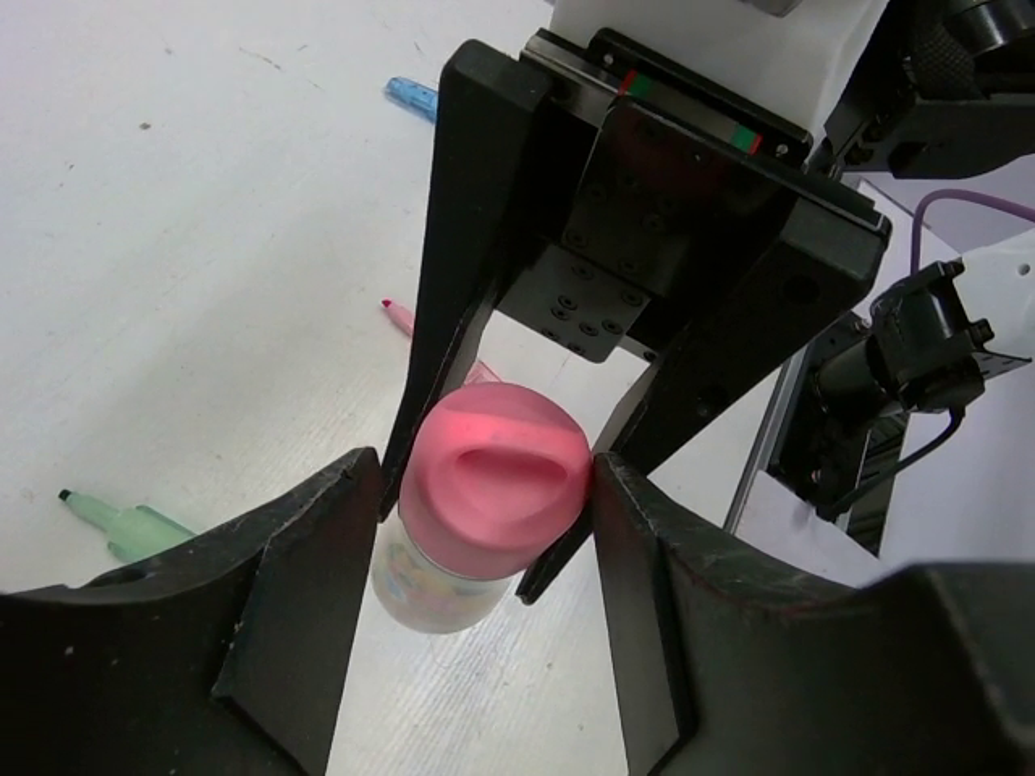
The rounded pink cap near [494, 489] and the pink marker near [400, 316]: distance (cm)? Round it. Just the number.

30

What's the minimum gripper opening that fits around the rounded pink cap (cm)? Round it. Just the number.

4

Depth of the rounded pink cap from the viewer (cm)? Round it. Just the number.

14

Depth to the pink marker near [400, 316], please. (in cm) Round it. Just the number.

42

